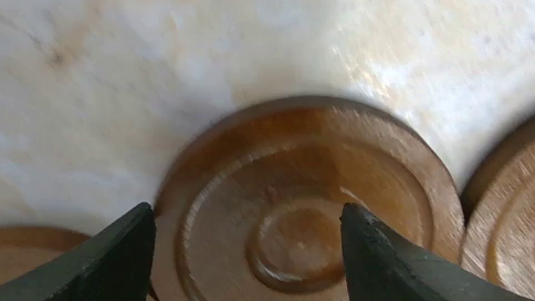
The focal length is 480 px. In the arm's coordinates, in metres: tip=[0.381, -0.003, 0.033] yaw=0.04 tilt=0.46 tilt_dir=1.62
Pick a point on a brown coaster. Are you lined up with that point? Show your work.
Brown coaster: pixel (306, 154)
Going straight down, the gripper lands at: (248, 202)
Error right in the image ≈ 0.019 m
Error up in the image ≈ 0.017 m
Image right, in the arm's axes = (cos(yaw), sin(yaw)) = (cos(0.04), sin(0.04)) = (0.999, 0.040)
Image up, in the arm's axes = (-sin(yaw), cos(yaw)) = (-0.040, 0.999)
Move = error right × image right + error up × image up = 0.019 × (0.999, 0.040) + 0.017 × (-0.040, 0.999) = (0.018, 0.018) m
New position = tip + move = (0.381, -0.003) + (0.018, 0.018) = (0.399, 0.015) m
Distance to move = √(0.018² + 0.018²) = 0.025 m
Lined up (within 0.02 m)? 0.025 ≥ 0.02, so no
